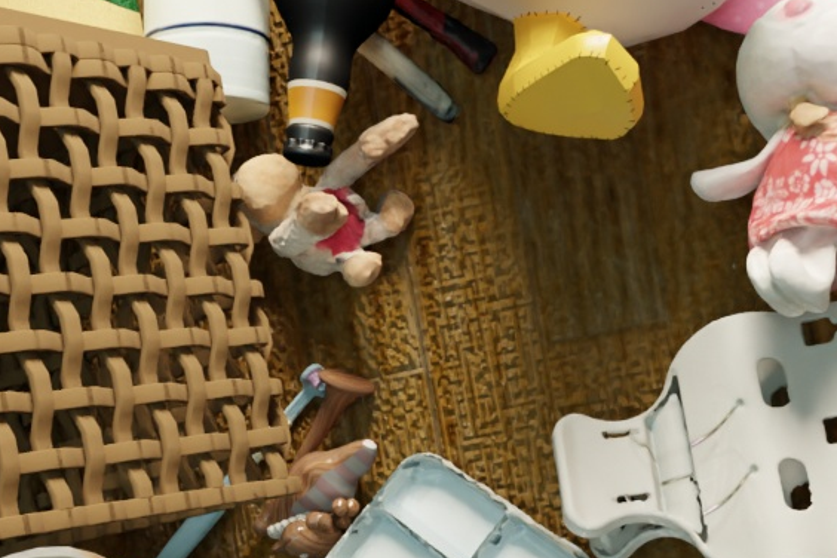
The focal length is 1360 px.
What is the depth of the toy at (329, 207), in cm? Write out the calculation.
Endpoints: (241, 202), (413, 202)
Physical size ≈ 8.7 cm
Size in pixels = 413 - 241 = 172 px
Depth = focal length × physical size / size in pixels = 1360 × 8.7 / 172 = 68.8 cm
